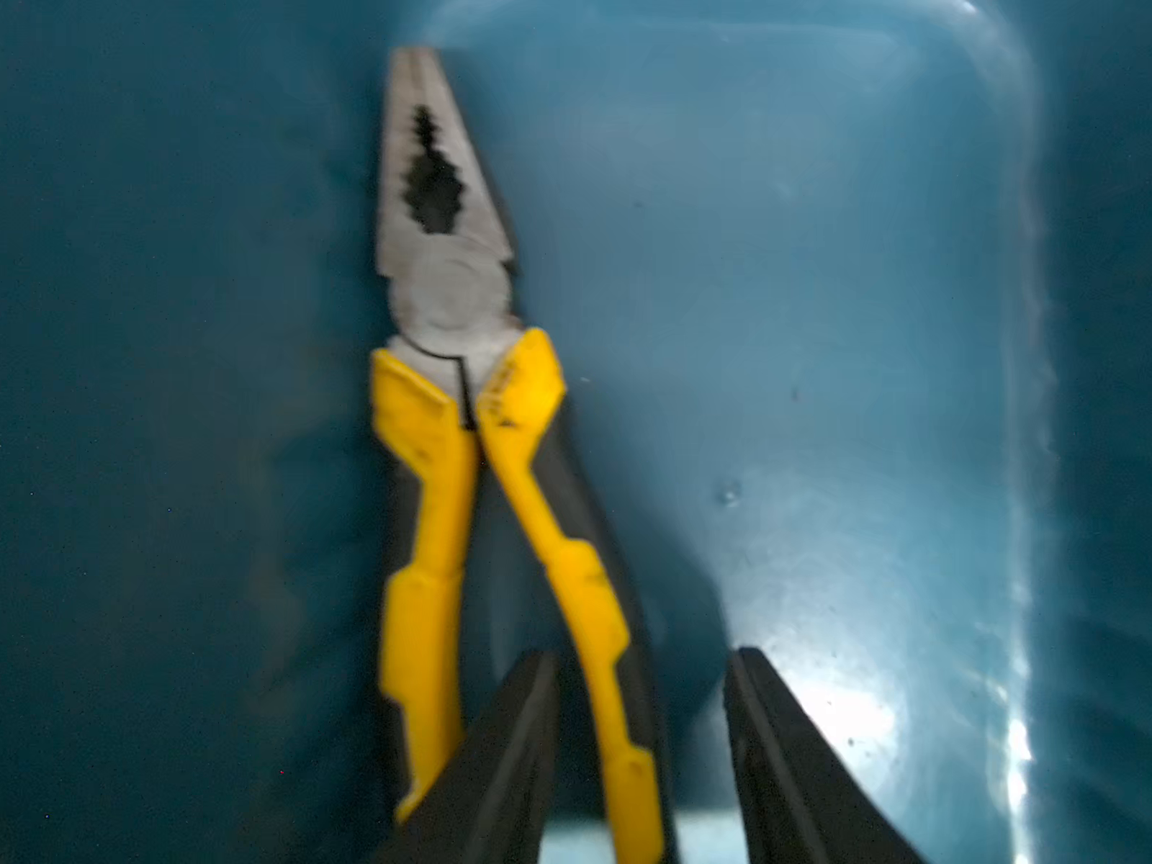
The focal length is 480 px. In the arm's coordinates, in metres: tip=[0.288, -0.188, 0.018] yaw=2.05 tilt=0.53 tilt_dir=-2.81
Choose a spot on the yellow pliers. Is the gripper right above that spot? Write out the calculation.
Yellow pliers: pixel (467, 373)
Going straight down, the gripper lands at: (642, 678)
Offset right in the image ≈ -0.032 m
Offset up in the image ≈ 0.056 m
Image right, in the arm's axes = (cos(yaw), sin(yaw)) = (cos(2.05), sin(2.05)) = (-0.461, 0.887)
Image up, in the arm's axes = (-sin(yaw), cos(yaw)) = (-0.887, -0.461)
Move = offset right × image right + offset up × image up = -0.032 × (-0.461, 0.887) + 0.056 × (-0.887, -0.461) = (-0.035, -0.054) m
Goal = tip + move = (0.288, -0.188) + (-0.035, -0.054) = (0.253, -0.242) m
Length of the move = √((-0.035)² + (-0.054)²) = 0.064 m
Lined up (within 0.02 m)? 0.064 ≥ 0.02, so no
